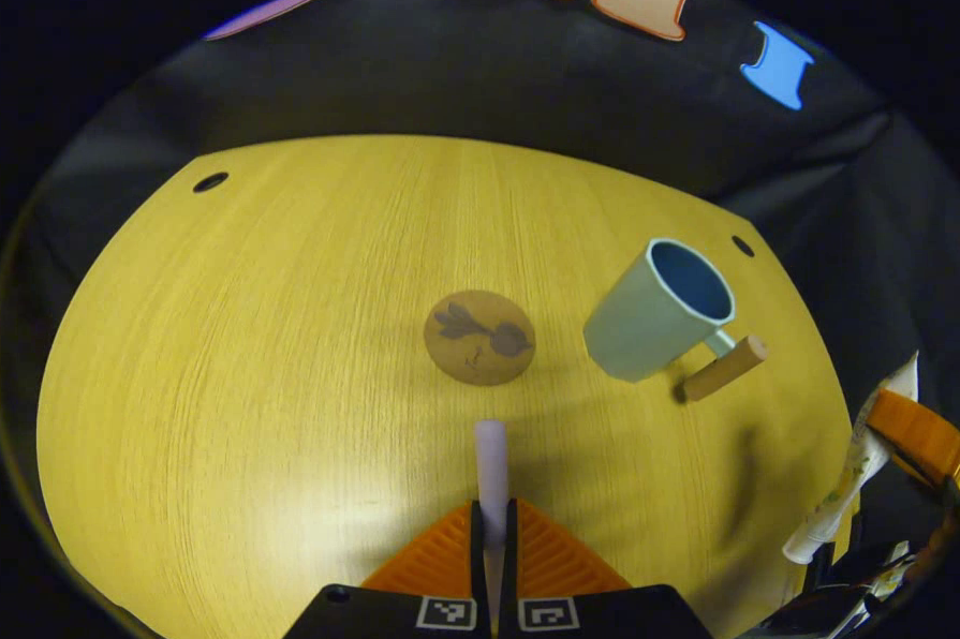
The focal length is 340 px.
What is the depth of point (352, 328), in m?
0.232
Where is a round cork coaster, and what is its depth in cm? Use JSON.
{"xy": [480, 337], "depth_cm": 25.0}
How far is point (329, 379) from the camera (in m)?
0.211
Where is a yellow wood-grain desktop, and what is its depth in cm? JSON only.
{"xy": [242, 384], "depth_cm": 19.1}
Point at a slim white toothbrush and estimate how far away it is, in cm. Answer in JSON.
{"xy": [491, 463], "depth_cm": 13.4}
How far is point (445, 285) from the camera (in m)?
0.271
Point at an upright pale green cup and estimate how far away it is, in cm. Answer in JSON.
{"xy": [661, 310], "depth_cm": 18.7}
